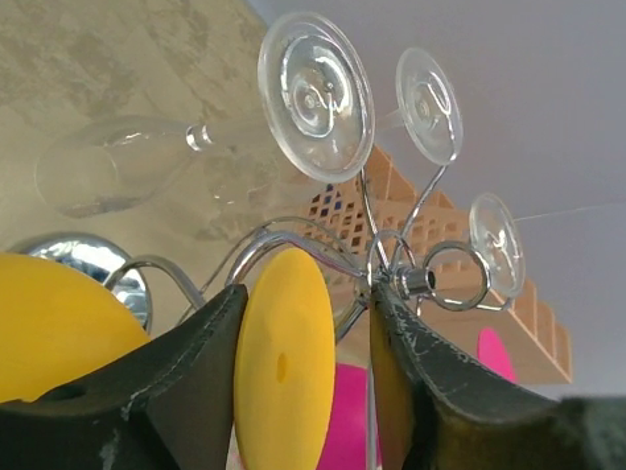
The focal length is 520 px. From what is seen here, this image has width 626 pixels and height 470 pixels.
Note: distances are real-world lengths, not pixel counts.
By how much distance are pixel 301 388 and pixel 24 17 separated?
45.1 cm

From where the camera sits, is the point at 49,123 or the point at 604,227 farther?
the point at 604,227

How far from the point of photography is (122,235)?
1.643 ft

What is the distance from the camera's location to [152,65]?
557mm

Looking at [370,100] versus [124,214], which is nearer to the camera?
[370,100]

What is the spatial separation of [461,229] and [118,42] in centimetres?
40.7

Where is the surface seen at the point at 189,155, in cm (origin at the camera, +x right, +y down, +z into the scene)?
(-13.7, -8.9, 57.4)

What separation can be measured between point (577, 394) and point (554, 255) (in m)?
0.263

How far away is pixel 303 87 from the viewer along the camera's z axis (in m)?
0.198

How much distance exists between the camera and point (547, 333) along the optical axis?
659mm

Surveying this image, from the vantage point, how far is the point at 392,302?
0.408ft

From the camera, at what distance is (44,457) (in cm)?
4.9

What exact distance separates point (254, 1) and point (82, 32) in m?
0.287

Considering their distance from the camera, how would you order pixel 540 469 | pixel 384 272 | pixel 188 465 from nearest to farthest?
pixel 540 469 < pixel 188 465 < pixel 384 272

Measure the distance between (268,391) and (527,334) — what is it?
505mm

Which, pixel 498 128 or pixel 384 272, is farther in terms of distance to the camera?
pixel 498 128

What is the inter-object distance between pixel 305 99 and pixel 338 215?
47.7 cm

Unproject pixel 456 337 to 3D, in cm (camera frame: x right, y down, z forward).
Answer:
(17.4, 12.4, 62.1)

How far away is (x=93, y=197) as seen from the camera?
18.99 inches

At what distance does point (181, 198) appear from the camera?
0.564 meters

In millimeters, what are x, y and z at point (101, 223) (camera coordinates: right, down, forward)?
(-197, -11, 487)

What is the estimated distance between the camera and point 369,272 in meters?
0.241

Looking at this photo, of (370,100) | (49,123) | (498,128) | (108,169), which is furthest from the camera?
(498,128)
